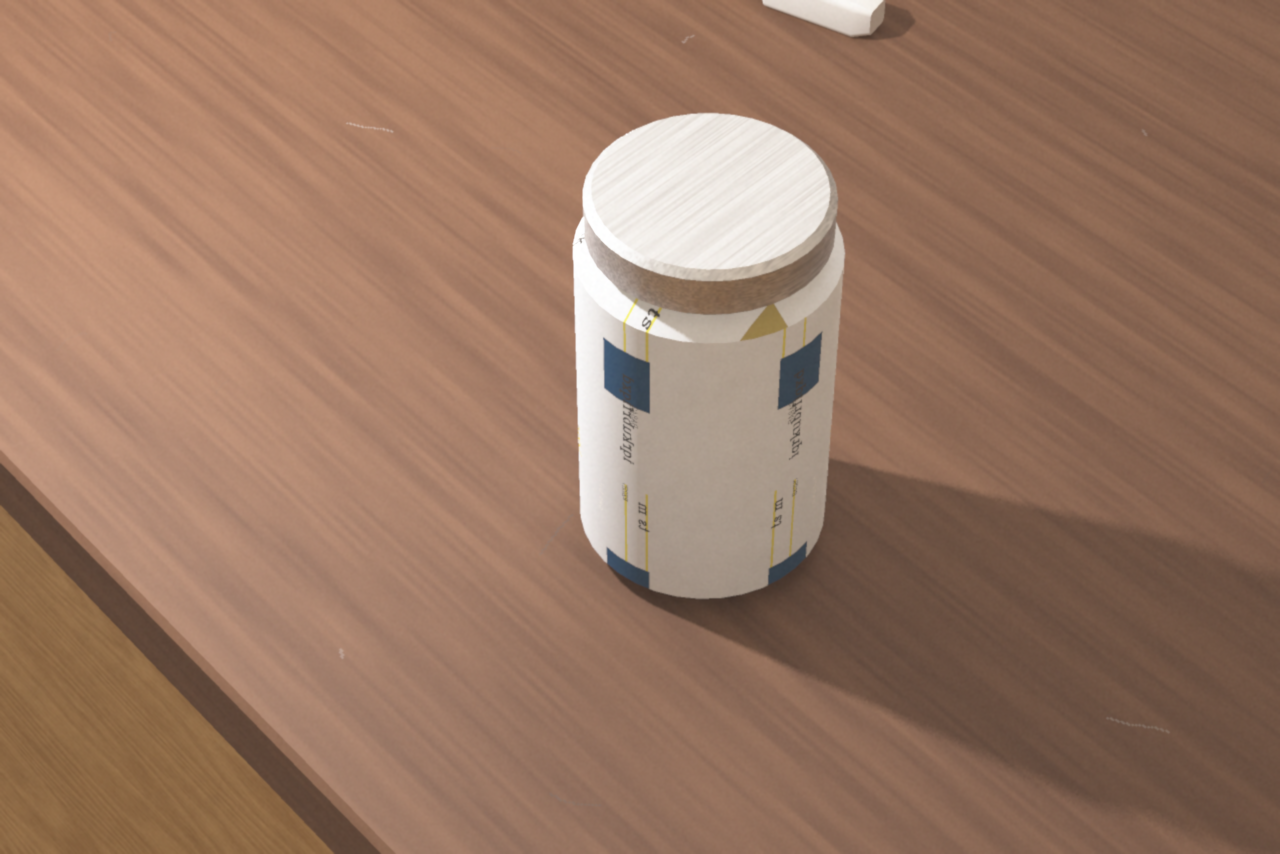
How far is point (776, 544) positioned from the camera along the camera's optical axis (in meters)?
0.660

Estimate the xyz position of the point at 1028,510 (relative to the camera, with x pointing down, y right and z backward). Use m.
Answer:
(0.024, 0.110, -0.698)

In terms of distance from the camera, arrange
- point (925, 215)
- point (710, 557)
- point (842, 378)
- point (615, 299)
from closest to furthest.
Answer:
point (615, 299) → point (710, 557) → point (842, 378) → point (925, 215)

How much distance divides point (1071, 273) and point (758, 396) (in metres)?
0.190

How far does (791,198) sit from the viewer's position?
0.605 m

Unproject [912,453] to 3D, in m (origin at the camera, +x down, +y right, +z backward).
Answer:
(0.008, 0.079, -0.713)

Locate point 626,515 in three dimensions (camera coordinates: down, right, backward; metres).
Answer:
(0.024, -0.004, -0.654)

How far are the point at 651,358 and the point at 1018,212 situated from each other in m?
0.222

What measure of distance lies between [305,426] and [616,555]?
111 mm

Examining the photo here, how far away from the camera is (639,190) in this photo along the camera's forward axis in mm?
607

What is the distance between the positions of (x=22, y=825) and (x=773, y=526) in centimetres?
104.3

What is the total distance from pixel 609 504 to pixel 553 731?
0.062 meters

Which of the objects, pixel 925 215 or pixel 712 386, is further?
pixel 925 215

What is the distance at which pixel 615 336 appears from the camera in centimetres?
60.9

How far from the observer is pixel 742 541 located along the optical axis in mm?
653

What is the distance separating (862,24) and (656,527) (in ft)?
0.870

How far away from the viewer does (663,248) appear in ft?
1.943

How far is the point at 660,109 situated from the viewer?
824 millimetres

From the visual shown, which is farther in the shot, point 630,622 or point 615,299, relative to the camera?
point 630,622

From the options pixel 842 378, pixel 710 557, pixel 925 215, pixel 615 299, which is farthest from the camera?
pixel 925 215

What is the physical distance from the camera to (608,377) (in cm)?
62.2

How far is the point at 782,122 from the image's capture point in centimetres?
81.9
